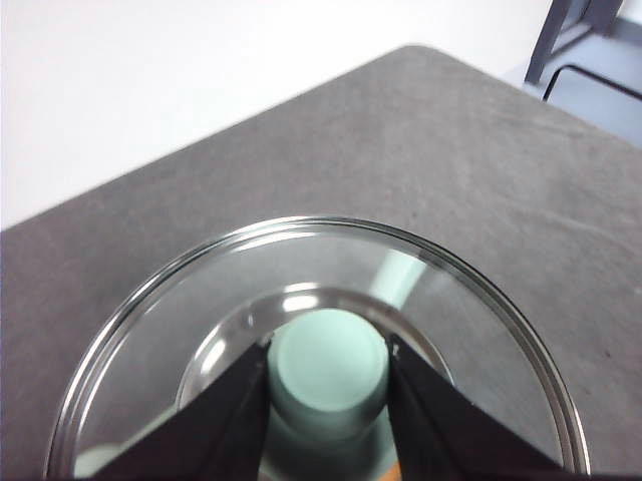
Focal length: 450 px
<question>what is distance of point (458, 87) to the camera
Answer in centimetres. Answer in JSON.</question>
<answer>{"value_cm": 76.4}</answer>
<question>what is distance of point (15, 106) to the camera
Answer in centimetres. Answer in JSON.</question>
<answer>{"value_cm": 43.6}</answer>
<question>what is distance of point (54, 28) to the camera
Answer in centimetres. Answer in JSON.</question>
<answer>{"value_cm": 42.2}</answer>
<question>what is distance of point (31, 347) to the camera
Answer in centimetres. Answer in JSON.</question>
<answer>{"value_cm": 40.9}</answer>
